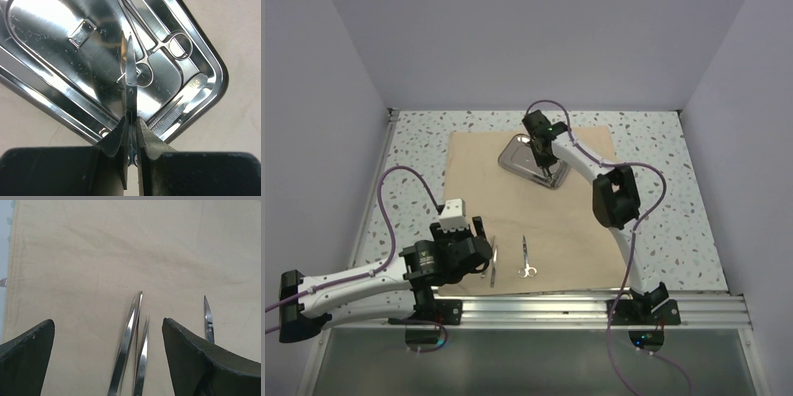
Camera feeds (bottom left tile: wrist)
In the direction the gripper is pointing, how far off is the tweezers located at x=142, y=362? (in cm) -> 3.2 centimetres
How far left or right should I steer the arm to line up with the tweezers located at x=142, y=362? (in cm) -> 3.4 centimetres to the right
